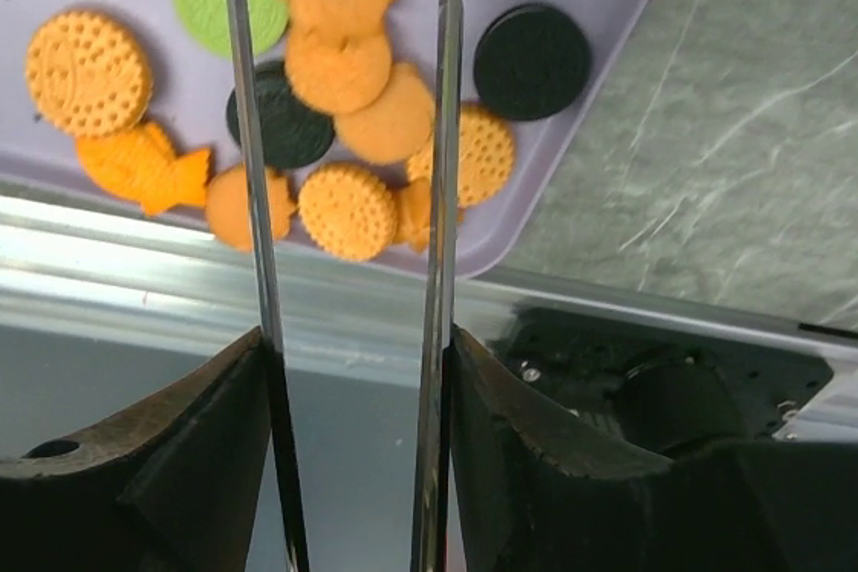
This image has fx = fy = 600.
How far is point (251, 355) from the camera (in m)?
0.12
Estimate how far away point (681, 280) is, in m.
0.32
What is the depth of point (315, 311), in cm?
33.5
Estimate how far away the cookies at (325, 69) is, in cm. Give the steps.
Physical size ~ 4.1 cm
Endpoints: (285, 65), (390, 76)
Size in pixels = sqrt((390 - 285)**2 + (76 - 65)**2) = 106 px
Depth = focal length * physical size / size in pixels = 600 * 4.1 / 106 = 23.2 cm
